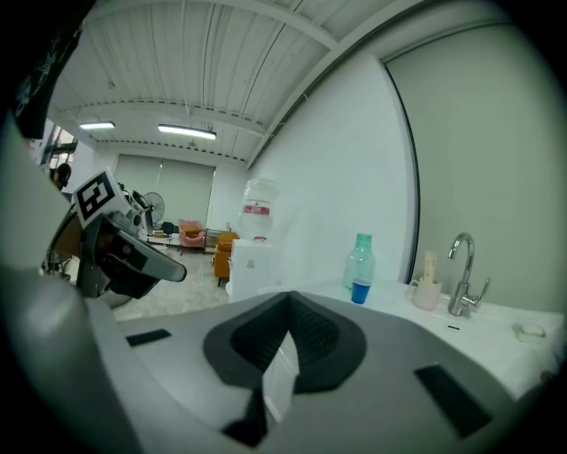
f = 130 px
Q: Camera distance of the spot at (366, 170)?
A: The spot at (366, 170) sits about 65.1 cm away.
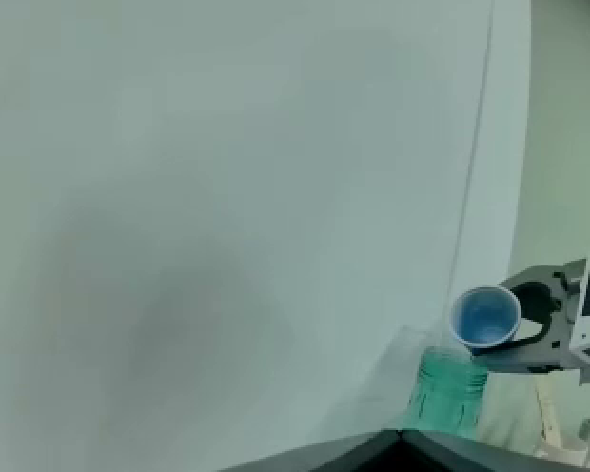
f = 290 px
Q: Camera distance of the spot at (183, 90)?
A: The spot at (183, 90) sits about 35.5 cm away.
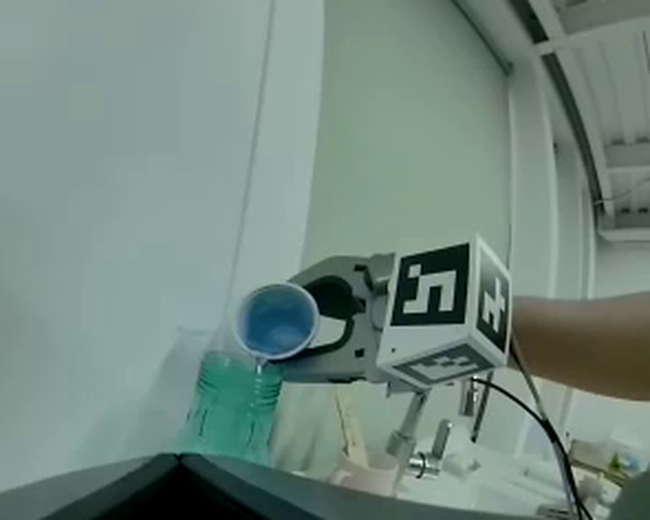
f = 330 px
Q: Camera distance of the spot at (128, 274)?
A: The spot at (128, 274) sits about 27.3 cm away.
